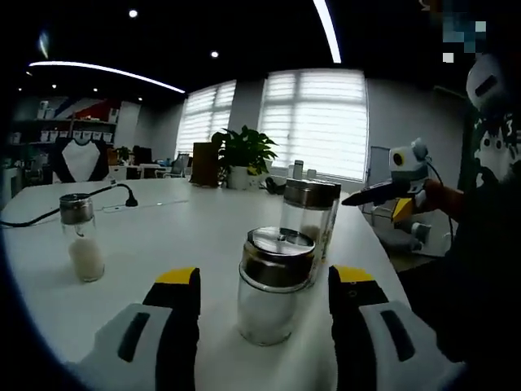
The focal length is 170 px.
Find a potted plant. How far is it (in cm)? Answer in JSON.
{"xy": [245, 152], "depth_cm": 90.4}
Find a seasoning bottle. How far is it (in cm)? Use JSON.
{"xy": [275, 265], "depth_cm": 8.2}
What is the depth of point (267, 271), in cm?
8.3
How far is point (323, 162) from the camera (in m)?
2.296
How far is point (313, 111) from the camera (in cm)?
228.4
